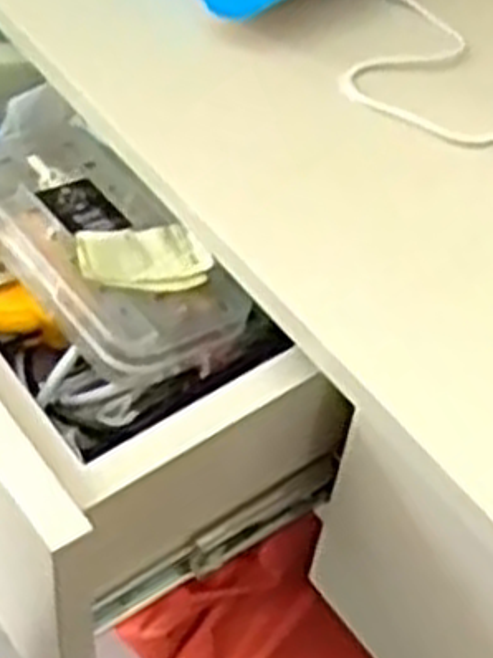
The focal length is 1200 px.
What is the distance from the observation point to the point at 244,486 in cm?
57.5

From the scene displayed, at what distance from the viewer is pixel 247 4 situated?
0.606m

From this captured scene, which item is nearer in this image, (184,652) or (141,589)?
(141,589)

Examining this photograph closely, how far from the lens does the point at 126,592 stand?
56.4 centimetres

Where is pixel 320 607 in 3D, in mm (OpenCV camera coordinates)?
(45, 173, 756)

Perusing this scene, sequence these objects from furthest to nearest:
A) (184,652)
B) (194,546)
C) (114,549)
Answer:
(184,652)
(194,546)
(114,549)

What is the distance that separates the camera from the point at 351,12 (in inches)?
24.80

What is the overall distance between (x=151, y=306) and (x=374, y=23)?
19.9 centimetres

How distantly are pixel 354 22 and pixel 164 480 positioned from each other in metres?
0.271

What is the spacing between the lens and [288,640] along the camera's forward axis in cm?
76.5

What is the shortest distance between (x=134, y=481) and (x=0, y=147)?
8.93 inches

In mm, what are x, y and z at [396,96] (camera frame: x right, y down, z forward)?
(75, -116, 599)

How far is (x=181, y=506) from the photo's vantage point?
1.794 ft

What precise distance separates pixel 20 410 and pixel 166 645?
349 mm

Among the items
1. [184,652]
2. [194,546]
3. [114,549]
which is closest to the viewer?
[114,549]

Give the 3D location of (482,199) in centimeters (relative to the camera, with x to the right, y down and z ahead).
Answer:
(10.6, -5.9, 54.2)

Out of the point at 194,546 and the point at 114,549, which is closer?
the point at 114,549

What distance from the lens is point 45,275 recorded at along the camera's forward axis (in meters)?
0.578

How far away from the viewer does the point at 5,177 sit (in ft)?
2.032

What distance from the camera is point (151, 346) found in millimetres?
548

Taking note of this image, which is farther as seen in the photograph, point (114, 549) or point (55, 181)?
point (55, 181)

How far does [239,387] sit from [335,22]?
0.216 meters

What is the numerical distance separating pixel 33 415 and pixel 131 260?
11.4 cm
